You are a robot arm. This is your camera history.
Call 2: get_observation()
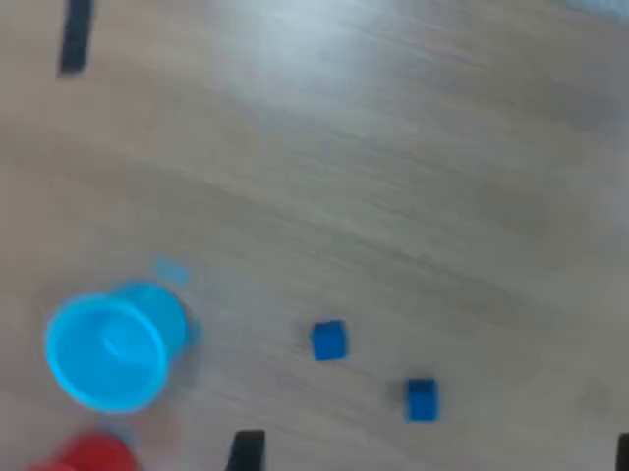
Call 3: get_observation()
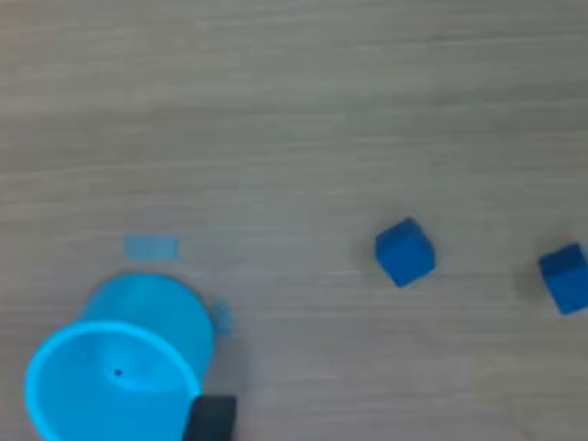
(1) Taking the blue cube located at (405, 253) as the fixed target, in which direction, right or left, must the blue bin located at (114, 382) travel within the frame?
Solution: right
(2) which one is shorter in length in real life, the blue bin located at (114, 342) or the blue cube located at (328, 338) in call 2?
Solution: blue cube
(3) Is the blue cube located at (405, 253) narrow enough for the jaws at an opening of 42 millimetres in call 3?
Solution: Yes
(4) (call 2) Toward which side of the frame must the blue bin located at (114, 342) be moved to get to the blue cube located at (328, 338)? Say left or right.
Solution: right
